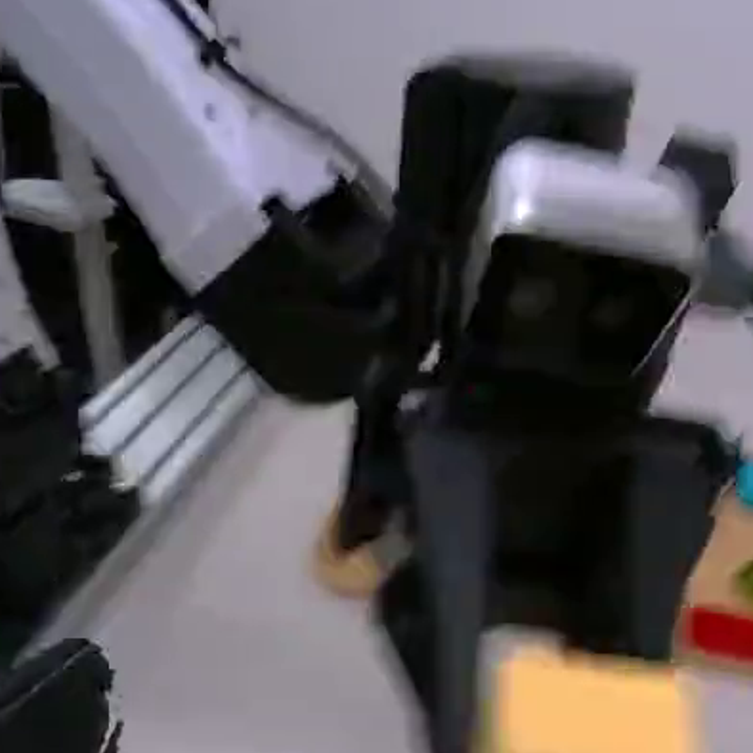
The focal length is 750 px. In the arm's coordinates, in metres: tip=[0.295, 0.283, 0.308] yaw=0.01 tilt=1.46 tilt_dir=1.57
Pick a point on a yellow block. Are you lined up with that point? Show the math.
Yellow block: at (591, 748)
Spot straight below the gripper: below the picture
Offset right in the picture ≈ 0.022 m
Offset up in the picture ≈ 0.007 m
Picture right, in the arm's axes = (cos(yaw), sin(yaw)) = (cos(0.01), sin(0.01)) = (1.000, 0.010)
Picture up, in the arm's axes = (-sin(yaw), cos(yaw)) = (-0.010, 1.000)
Move = offset right × picture right + offset up × picture up = 0.022 × (1.000, 0.010) + 0.007 × (-0.010, 1.000) = (0.022, 0.007) m
Goal = tip + move = (0.295, 0.283) + (0.022, 0.007) = (0.317, 0.290) m
Distance to move = √(0.022² + 0.007²) = 0.023 m
Lined up (within 0.02 m)? 0.023 ≥ 0.02, so no
